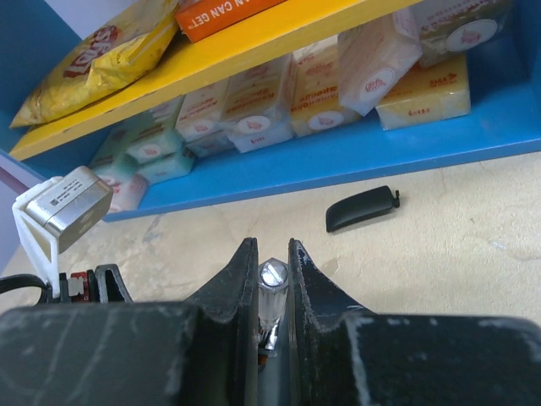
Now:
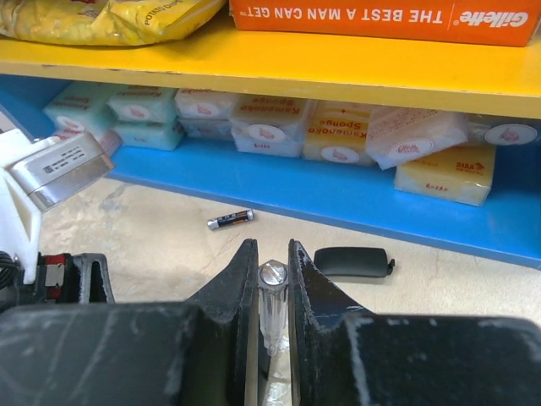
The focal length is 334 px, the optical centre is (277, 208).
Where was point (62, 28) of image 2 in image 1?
[68, 97]
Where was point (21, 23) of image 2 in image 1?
[43, 108]
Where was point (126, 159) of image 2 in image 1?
[154, 194]
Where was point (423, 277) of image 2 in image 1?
[432, 198]
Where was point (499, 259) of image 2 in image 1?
[504, 154]
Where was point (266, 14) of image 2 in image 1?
[207, 19]
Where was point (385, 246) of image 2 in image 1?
[389, 183]
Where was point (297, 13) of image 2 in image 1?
[228, 6]
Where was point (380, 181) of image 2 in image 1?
[370, 129]
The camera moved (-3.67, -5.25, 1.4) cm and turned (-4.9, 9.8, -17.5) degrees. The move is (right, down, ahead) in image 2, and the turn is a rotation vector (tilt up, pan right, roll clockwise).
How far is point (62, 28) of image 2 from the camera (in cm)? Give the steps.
Same point in image 1: (68, 97)
Lens distortion: small
Without the rotation = (68, 97) rotated by (4.9, -9.8, 17.5) degrees = (25, -31)
Disparity in y = -31 - 28 = -59 px
Pixels from centre = -31 - 208 = -239 px
Depth = (focal length * move down - pixels from centre * move ahead) / disparity = (334 * (-5.25) - (-239) * 1.4) / (-59) = (-1753.5 - (-334.6)) / (-59) = -1418.9 / (-59) = 24.0 cm
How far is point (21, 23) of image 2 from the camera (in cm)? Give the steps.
Same point in image 1: (43, 108)
Lens distortion: small
Without the rotation = (43, 108) rotated by (4.9, -9.8, 17.5) degrees = (-10, -30)
Disparity in y = -30 - 23 = -53 px
Pixels from centre = -30 - 208 = -238 px
Depth = (focal length * move down - pixels from centre * move ahead) / disparity = (334 * (-5.25) - (-238) * 1.4) / (-53) = (-1753.5 - (-333.2)) / (-53) = -1420.3 / (-53) = 26.8 cm
